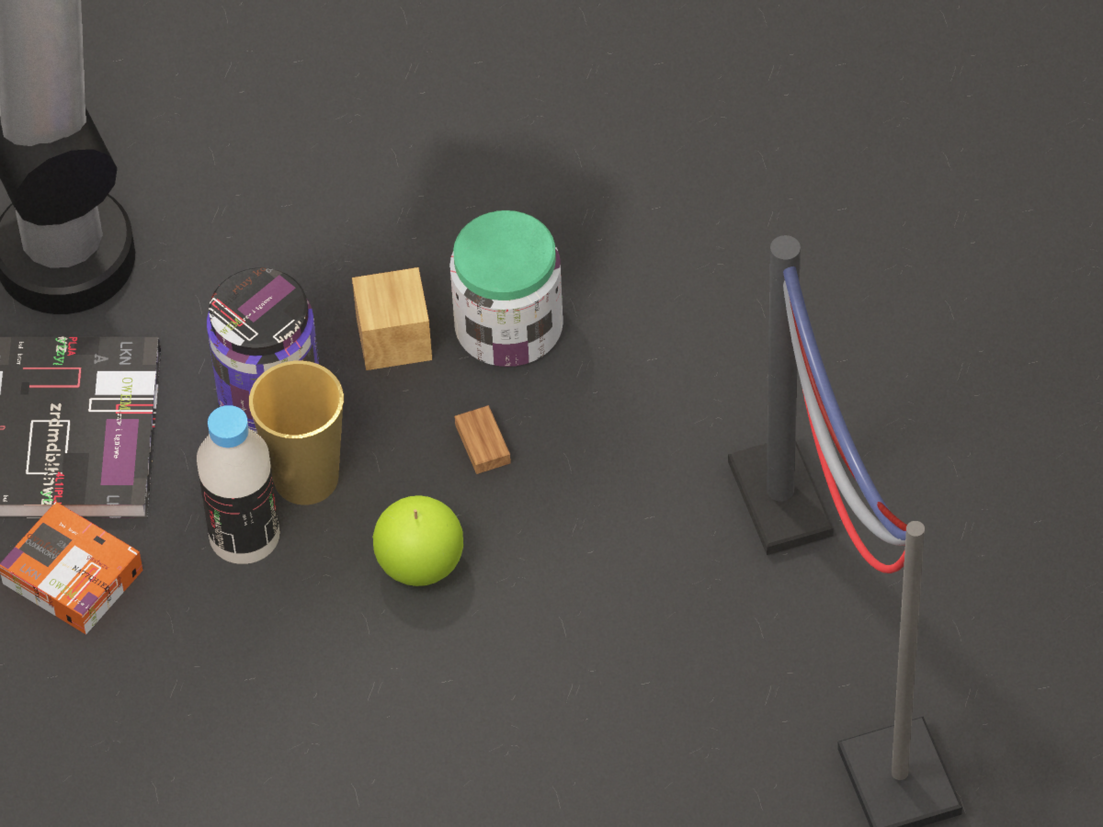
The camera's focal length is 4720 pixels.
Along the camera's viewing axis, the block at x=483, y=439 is 373 cm out.
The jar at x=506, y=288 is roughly 9 cm across.
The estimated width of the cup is 6 cm.
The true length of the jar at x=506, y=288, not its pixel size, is 13 cm.
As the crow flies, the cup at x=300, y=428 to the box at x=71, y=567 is 21 cm.
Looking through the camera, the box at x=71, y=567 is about 365 cm away.
